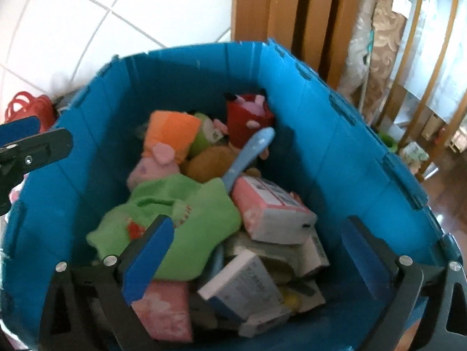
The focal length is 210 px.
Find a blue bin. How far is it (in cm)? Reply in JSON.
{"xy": [325, 155], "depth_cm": 27.0}
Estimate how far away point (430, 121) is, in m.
1.837
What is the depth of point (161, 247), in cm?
8.8
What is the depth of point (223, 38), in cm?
67.5
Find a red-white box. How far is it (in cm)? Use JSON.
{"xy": [274, 217], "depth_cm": 22.5}
